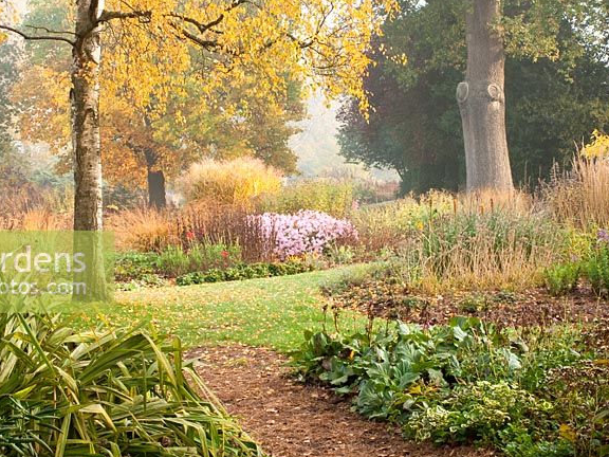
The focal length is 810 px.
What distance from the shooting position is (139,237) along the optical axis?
1299 centimetres

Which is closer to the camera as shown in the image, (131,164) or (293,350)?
(293,350)

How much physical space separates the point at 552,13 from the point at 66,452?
53.2 ft

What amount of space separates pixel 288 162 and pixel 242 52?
14.0 meters

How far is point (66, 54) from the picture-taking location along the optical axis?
954 inches

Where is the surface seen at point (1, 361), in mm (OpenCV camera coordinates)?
(-1074, 471, 2850)

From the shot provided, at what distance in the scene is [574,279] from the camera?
24.5 ft

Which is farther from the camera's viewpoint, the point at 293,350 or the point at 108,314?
the point at 108,314

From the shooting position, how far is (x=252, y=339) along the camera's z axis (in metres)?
6.22

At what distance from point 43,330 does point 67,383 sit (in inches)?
20.7

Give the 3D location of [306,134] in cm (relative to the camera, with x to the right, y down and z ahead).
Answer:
(12, -754, 6494)

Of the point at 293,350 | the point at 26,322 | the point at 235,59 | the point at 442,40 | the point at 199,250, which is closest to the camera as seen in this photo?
the point at 26,322

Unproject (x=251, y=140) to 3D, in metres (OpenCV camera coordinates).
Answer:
(-1.43, -2.36, 21.54)

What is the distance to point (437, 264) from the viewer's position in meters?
8.39

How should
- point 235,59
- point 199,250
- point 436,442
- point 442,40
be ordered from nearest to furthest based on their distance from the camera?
1. point 436,442
2. point 235,59
3. point 199,250
4. point 442,40

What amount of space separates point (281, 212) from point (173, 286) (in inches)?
162

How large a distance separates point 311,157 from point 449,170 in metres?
41.0

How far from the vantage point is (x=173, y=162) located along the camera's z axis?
70.2 ft

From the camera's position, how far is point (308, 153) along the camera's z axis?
63.2 meters

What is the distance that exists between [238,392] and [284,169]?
17.3 metres

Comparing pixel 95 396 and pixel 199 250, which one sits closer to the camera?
pixel 95 396

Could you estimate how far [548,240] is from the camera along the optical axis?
8815mm

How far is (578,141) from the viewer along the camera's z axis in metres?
19.4
